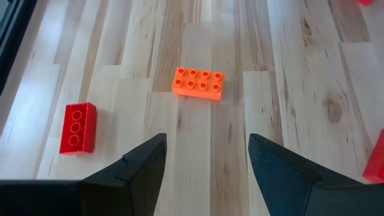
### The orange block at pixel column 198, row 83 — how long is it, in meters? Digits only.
0.063

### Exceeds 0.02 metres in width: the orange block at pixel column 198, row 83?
Yes

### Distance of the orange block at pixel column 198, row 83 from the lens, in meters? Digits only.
0.248

